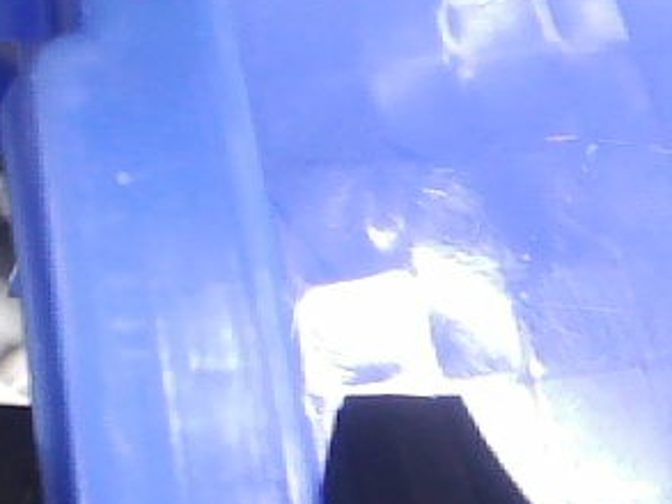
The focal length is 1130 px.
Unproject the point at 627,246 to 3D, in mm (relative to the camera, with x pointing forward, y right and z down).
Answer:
(318, 76, -2)

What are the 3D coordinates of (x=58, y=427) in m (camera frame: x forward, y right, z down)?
(0.094, -0.023, 0.015)

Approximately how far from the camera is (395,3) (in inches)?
12.54

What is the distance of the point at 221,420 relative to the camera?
0.320 feet

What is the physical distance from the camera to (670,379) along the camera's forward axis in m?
0.310

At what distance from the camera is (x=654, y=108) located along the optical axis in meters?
0.335

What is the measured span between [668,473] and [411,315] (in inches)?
2.83

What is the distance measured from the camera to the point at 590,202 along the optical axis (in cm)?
31.8

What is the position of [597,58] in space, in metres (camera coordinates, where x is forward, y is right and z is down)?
(0.335, 0.074, -0.056)

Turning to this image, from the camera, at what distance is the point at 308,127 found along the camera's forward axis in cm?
30.0

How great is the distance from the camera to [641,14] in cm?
34.6

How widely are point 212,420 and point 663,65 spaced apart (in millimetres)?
274

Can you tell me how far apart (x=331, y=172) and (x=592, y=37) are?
0.306 ft

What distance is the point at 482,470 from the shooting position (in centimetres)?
9.8

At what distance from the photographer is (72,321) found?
0.097 m

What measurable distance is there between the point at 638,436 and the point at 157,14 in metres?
0.220

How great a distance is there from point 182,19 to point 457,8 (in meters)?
0.217

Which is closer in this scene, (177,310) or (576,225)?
(177,310)

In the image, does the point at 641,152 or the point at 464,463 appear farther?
the point at 641,152

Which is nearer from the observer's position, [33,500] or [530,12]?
[33,500]
